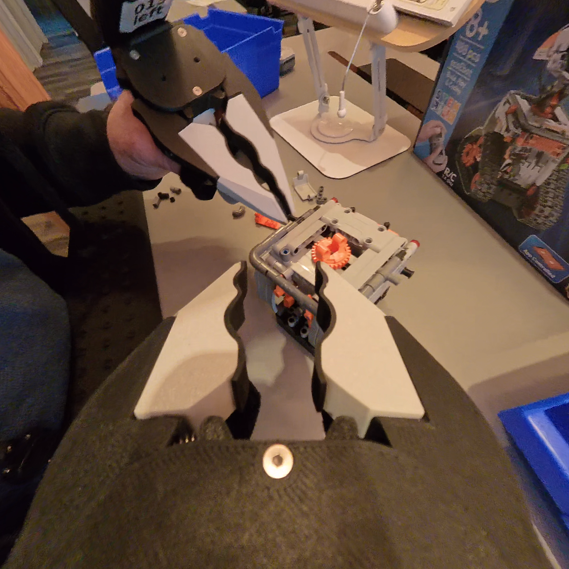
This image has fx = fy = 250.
Question: For this image, is the camera closer to the point at (289, 61) or not, when compared with the point at (198, 341)? Return a boolean.
Answer: False

Question: How far back from the lens is the point at (405, 82) (centimeters)?
Answer: 53.5 cm.

Question: Depth estimate for the point at (268, 406), please. Use centimeters.
Answer: 23.0 cm.

